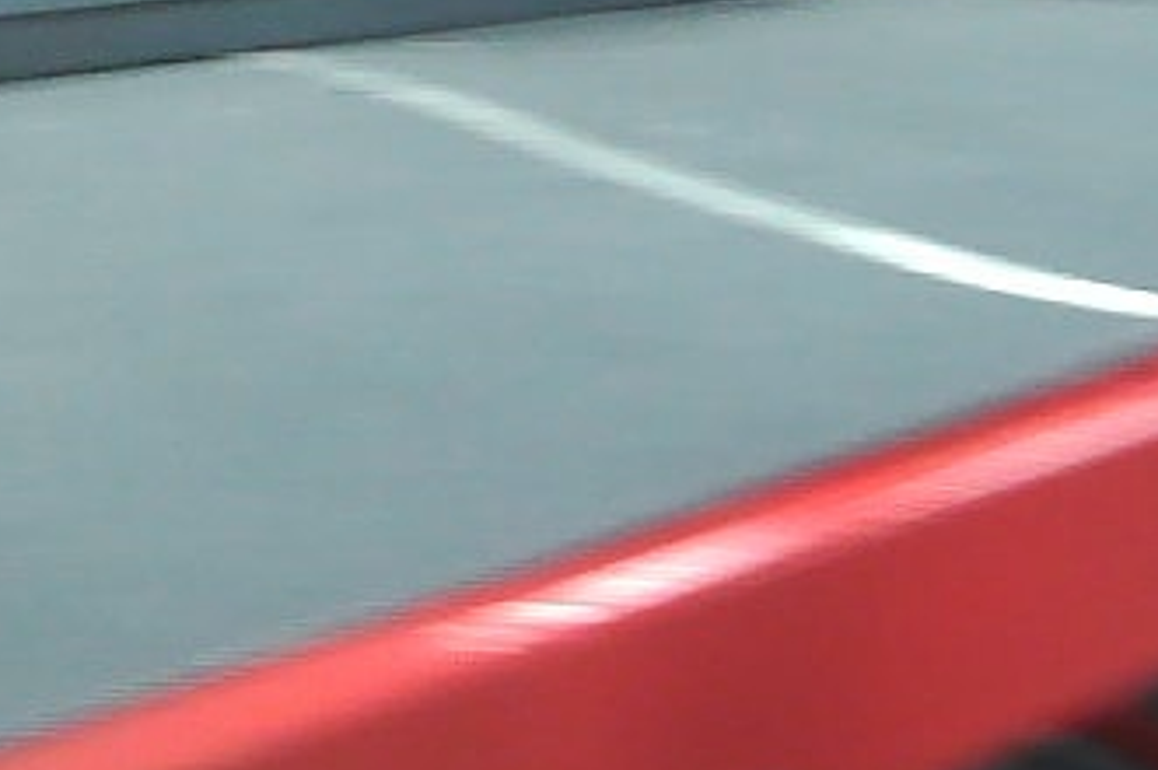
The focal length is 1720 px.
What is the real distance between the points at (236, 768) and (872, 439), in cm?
21.9
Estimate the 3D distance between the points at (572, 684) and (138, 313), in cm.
34.9
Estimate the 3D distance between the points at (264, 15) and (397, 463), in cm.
82.3
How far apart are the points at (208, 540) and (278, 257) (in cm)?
30.4
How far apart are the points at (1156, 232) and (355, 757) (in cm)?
48.7
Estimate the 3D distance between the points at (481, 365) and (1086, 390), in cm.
20.8
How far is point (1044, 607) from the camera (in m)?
0.52
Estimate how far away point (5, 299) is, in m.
0.69
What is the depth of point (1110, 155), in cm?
87.4
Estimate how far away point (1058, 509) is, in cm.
51.5
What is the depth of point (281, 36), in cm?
123.1
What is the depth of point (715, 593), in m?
0.44
